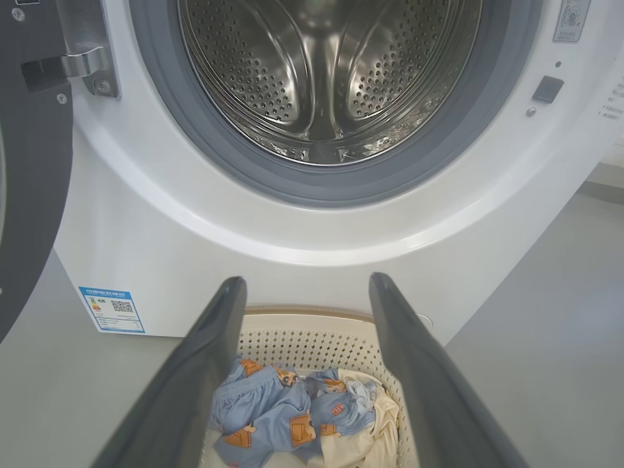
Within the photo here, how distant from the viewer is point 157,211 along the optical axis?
33.6 centimetres

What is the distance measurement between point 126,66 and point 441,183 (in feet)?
1.064

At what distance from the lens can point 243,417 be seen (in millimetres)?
387

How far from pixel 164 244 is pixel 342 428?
1.028 feet

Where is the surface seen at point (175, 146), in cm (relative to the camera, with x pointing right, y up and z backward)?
(-13.0, 8.3, -30.5)

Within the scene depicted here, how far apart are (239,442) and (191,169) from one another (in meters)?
0.315

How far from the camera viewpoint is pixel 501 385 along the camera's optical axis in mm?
558

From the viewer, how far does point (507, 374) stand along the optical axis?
576mm

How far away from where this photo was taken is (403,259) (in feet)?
1.355

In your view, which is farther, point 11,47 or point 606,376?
point 606,376

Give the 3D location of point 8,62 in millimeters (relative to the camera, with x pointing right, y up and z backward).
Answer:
(-172, 98, -174)

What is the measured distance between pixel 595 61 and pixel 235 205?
1.210 ft

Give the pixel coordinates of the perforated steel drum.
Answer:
(324, 72)

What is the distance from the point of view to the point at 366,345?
1.573ft

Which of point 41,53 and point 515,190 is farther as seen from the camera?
point 515,190

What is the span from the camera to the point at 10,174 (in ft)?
0.635

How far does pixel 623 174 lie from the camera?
120.3cm

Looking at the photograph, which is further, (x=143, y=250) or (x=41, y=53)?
(x=143, y=250)
